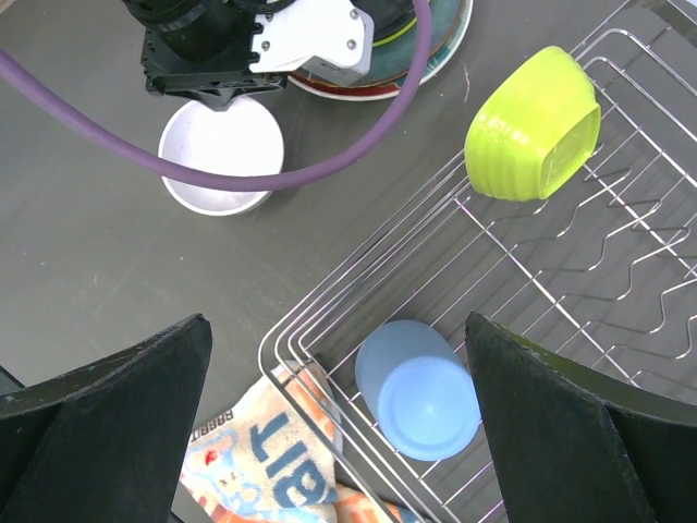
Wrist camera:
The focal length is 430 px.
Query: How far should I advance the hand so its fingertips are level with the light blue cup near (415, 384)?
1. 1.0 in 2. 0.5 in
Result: 1. 1.0 in
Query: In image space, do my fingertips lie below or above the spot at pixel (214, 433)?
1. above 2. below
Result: 1. above
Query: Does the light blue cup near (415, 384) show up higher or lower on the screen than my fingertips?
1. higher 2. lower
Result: 2. lower
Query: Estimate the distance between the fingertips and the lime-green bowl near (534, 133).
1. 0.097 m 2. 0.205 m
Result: 2. 0.205 m
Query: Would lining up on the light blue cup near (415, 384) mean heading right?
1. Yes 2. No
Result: 1. Yes
